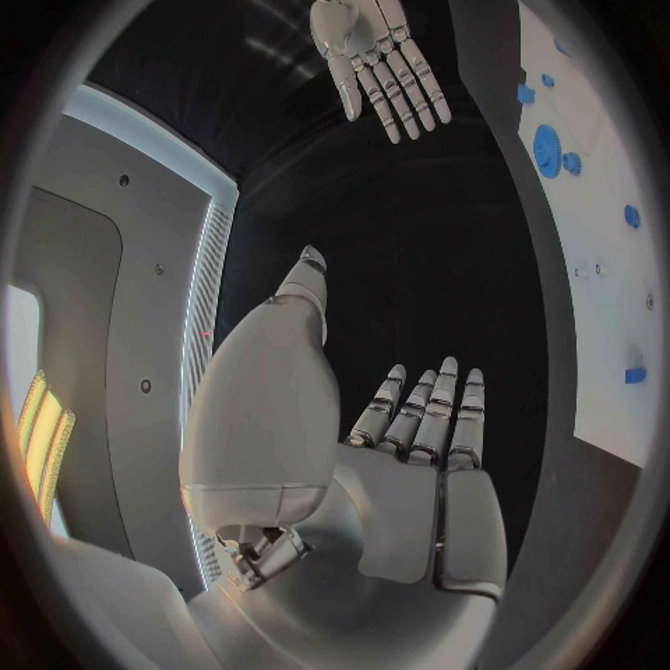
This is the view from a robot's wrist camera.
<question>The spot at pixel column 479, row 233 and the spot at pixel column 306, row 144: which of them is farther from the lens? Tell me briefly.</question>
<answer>The spot at pixel column 306, row 144 lies farther out.</answer>
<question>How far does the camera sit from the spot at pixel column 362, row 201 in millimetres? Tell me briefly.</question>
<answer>Roughly 723 mm from the viewpoint.</answer>
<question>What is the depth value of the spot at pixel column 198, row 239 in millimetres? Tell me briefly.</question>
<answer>It's 1149 mm away.</answer>
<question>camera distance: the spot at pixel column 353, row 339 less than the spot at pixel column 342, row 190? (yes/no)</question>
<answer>Yes</answer>
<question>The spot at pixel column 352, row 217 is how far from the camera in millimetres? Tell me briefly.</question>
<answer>About 738 mm from the camera.</answer>
